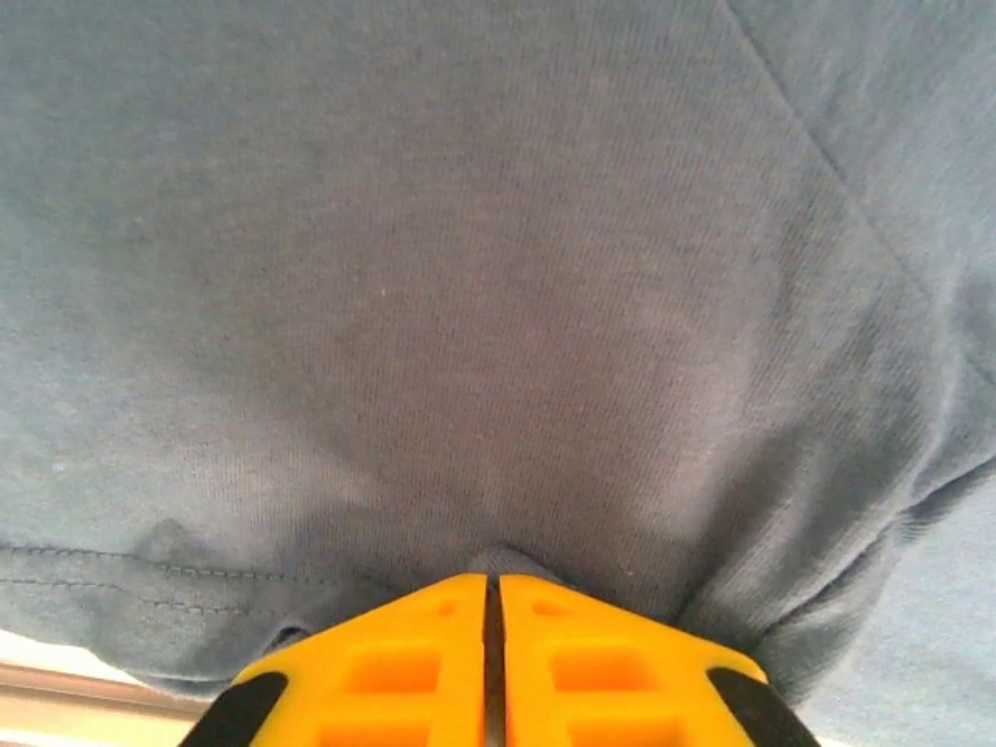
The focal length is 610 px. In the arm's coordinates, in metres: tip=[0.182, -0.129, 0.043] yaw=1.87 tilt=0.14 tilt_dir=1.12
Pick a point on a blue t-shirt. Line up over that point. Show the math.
Blue t-shirt: pixel (498, 282)
Going straight down, the gripper lands at: (485, 542)
Offset right in the image ≈ 0.003 m
Offset up in the image ≈ 0.044 m
Image right, in the arm's axes = (cos(yaw), sin(yaw)) = (cos(1.87), sin(1.87)) = (-0.295, 0.956)
Image up, in the arm's axes = (-sin(yaw), cos(yaw)) = (-0.956, -0.295)
Move = offset right * image right + offset up * image up = 0.003 * (-0.295, 0.956) + 0.044 * (-0.956, -0.295) = (-0.043, -0.010) m
New position = tip + move = (0.182, -0.129) + (-0.043, -0.010) = (0.139, -0.139) m
Length of the move = sqrt((-0.043)^2 + (-0.010)^2) = 0.044 m
Lined up before moving (within 0.02 m)? 0.044 >= 0.02, so no
